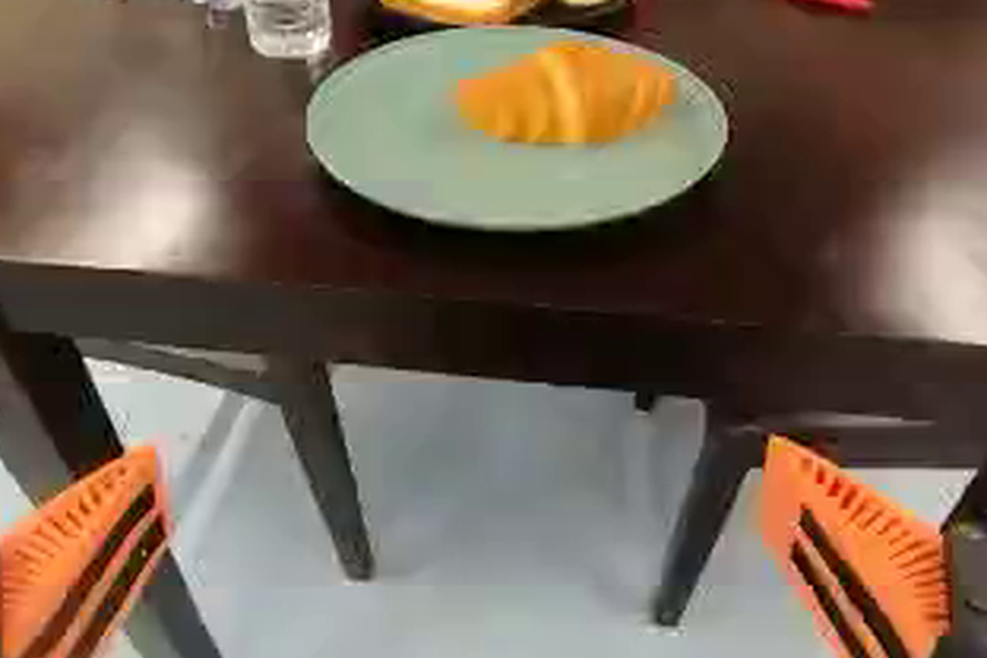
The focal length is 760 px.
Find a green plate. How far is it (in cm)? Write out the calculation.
Position in the image: (403, 147)
Endpoints: (305, 129), (726, 129)
Size in the image = 726 - 305 = 421 px
Real size ~ 24.8 cm
Distance from the camera = focal length * real size / size in the image = 760 * 24.8 / 421 = 44.8 cm
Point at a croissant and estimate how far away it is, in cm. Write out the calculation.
Position in the image: (564, 96)
Endpoints: (457, 93), (675, 93)
Size in the image = 675 - 457 = 218 px
Real size ~ 13.5 cm
Distance from the camera = focal length * real size / size in the image = 760 * 13.5 / 218 = 47.1 cm
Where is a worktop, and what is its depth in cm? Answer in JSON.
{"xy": [941, 153], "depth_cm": 45.2}
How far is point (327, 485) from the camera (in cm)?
84.8
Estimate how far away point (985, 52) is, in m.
0.554
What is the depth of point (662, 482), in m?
1.093
